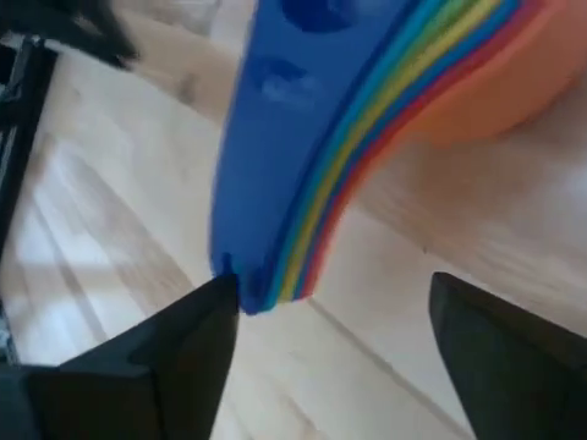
> Can you see whether the spot at pixel (166, 122) or the spot at pixel (404, 412) is farther from the camera?
the spot at pixel (166, 122)
> Which of the spot at pixel (16, 225) and the spot at pixel (454, 69) is at the front, depth-wise?
the spot at pixel (454, 69)
> How far is the spot at pixel (404, 412) away from the spot at pixel (16, 225)?
502 millimetres
> whether the spot at pixel (245, 357) is farther from the viewer than the spot at pixel (100, 76)
no
> Distance from camera to the spot at pixel (286, 381): does it exceed 300 millimetres?
no
